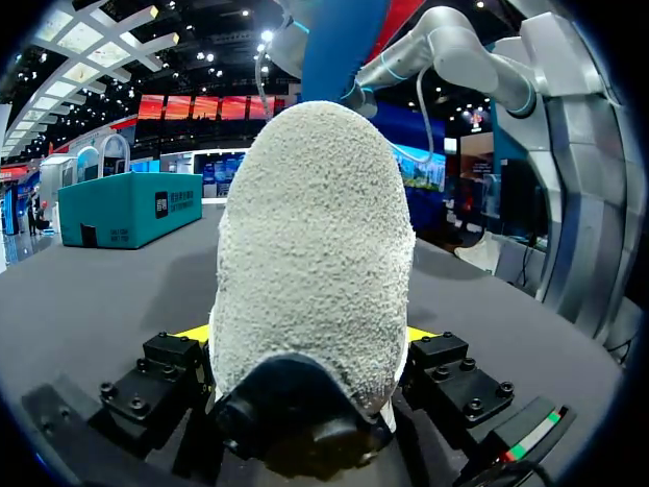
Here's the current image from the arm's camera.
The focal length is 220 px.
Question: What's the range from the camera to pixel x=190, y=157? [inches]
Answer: The camera is 174.7 in from pixel x=190, y=157.

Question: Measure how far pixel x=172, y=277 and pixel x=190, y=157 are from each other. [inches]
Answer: It's about 223.7 in.

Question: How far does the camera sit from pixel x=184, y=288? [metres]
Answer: 0.200 m.

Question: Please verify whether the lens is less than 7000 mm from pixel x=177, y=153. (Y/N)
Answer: Y

